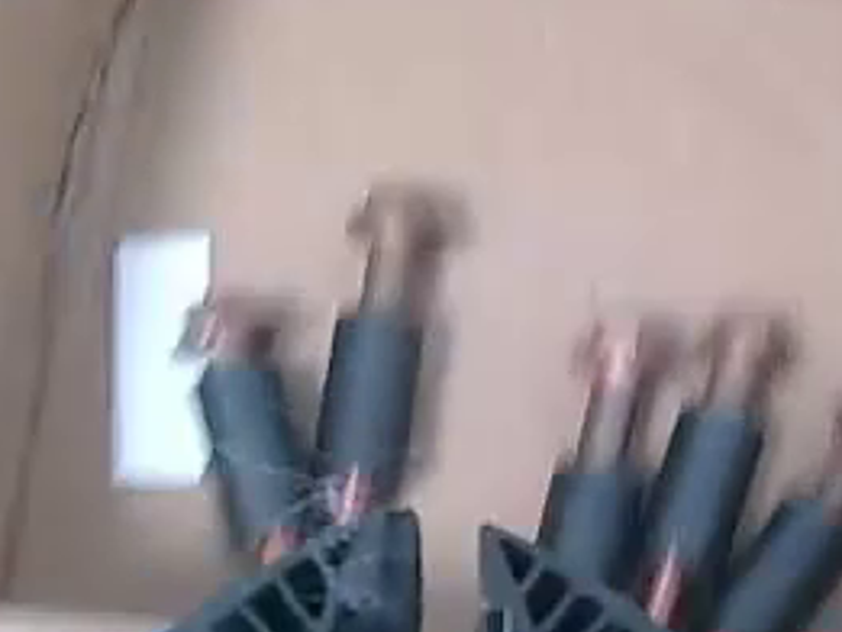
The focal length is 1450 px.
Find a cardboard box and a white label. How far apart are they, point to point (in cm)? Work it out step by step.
Cardboard box: at (724, 14), depth ≈ 33.5 cm
White label: at (159, 269), depth ≈ 30.0 cm
Gap in the image plane ≈ 13.5 cm
Depth gap = 33.5 - 30.0 = 3.5 cm
Straight-line distance = √(gap in the image plane² + depth gap²) = √(13.5² + 3.5²) = 13.9 cm
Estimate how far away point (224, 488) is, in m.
0.281
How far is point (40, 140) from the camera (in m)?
0.286
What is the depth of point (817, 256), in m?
0.317
